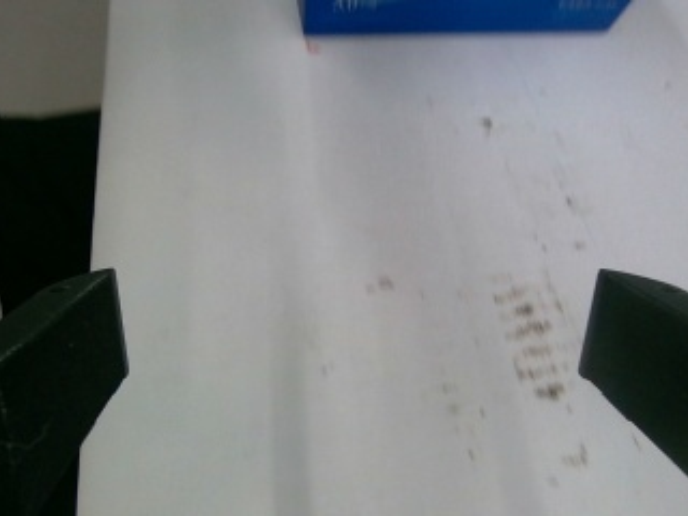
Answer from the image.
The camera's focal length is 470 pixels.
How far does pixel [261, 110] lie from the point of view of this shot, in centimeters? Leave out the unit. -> 31.1
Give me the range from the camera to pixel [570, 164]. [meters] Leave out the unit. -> 0.326
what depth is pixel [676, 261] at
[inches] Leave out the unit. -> 11.9
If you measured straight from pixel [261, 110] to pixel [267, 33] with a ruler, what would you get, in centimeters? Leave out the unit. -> 7.4
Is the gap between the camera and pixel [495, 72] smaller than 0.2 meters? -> No.
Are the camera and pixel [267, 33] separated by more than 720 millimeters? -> No.
